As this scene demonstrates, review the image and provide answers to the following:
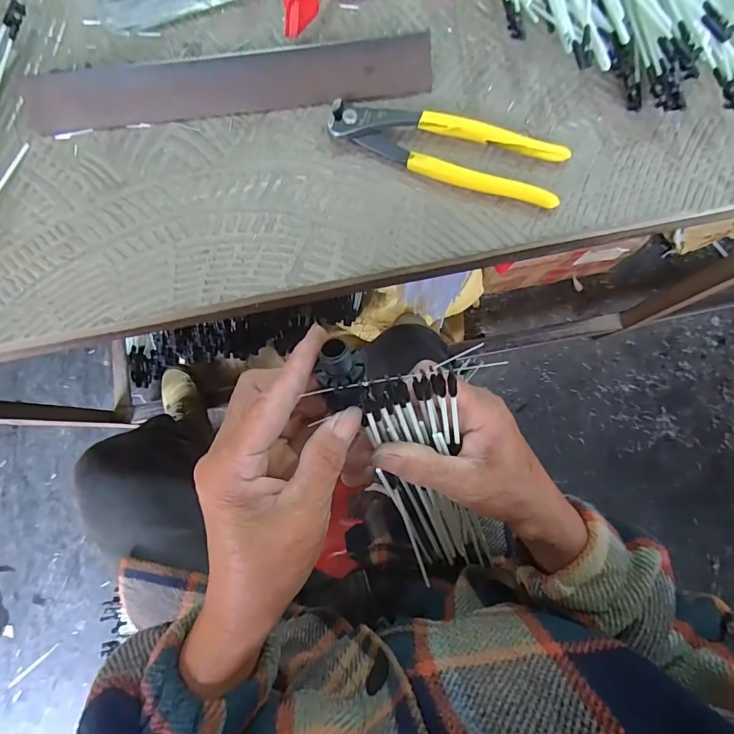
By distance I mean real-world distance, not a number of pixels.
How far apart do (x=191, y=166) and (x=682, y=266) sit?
1293mm

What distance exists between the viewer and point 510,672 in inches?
9.07

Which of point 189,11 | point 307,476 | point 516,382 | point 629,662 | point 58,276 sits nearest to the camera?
point 307,476

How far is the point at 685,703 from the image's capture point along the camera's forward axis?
0.649 ft

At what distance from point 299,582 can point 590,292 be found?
1155mm

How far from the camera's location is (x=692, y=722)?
7.48 inches

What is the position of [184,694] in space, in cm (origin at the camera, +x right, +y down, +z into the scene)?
(-8.5, 15.2, 20.7)

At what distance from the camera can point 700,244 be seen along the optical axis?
1160 mm

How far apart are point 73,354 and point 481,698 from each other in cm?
123.9

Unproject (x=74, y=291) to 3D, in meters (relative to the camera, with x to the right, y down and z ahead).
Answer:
(-0.196, -0.051, 0.300)

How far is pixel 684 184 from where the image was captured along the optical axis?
31.5cm

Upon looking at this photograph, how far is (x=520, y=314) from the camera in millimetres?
1160

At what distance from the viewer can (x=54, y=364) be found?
1143 mm

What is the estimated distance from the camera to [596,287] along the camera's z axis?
1139 millimetres

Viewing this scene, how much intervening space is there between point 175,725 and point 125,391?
0.907 m

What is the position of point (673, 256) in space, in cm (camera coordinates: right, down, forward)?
(81.3, -29.3, 118.4)

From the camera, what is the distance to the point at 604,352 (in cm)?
113.2

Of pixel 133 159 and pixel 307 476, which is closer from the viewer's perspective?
pixel 307 476

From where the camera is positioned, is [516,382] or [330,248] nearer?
[330,248]

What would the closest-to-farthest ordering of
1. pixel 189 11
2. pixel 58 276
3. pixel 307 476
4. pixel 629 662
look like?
pixel 307 476
pixel 629 662
pixel 58 276
pixel 189 11

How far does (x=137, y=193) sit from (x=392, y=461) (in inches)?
10.22

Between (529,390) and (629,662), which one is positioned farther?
(529,390)

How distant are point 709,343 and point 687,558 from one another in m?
0.538
